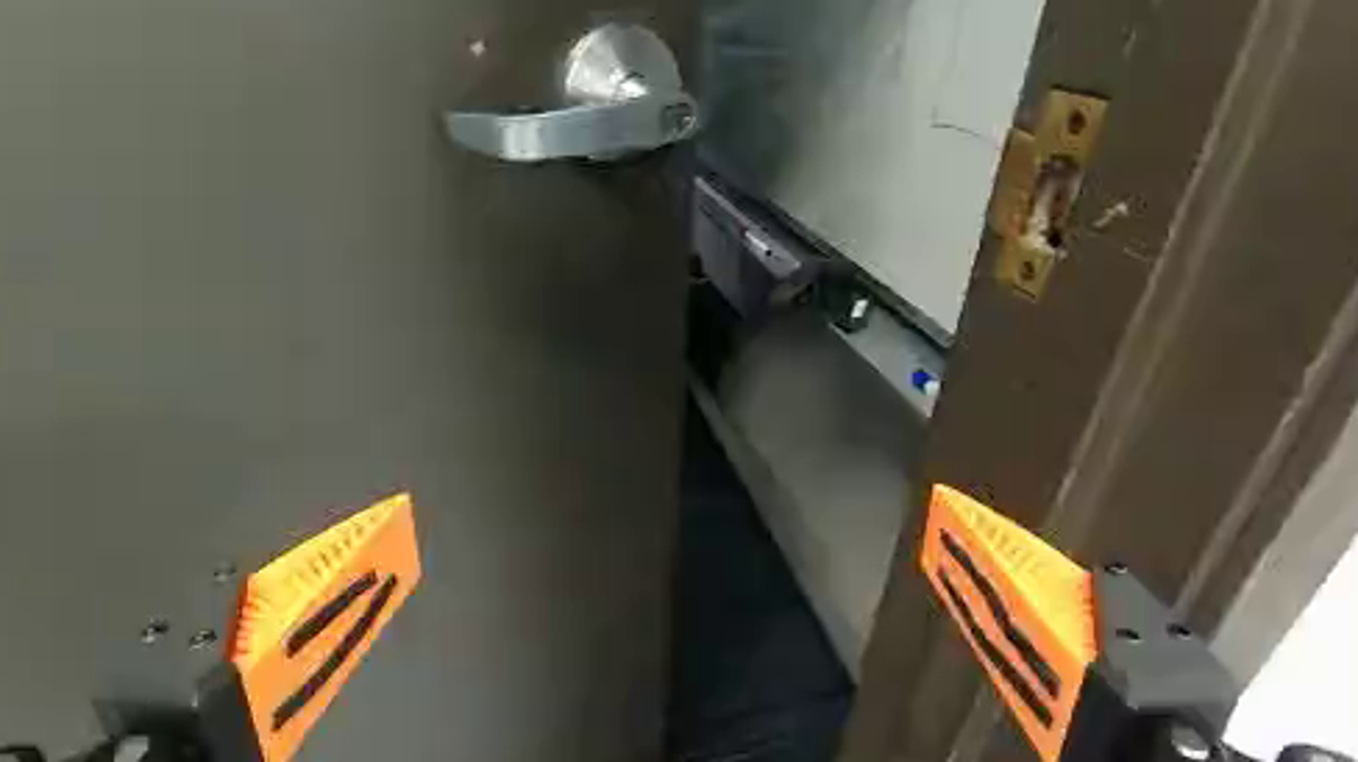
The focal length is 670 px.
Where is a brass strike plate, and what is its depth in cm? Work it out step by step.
Location: (1047, 159)
Endpoints: (1008, 285), (1067, 94)
Span in pixels = √((1067 − 1008)² + (285 − 94)²) = 200 px
True span ≈ 6.6 cm
Depth = focal length × true span / span in pixels = 670 × 6.6 / 200 = 22.1 cm
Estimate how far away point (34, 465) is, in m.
0.328
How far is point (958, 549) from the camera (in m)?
0.162
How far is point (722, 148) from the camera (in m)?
1.309
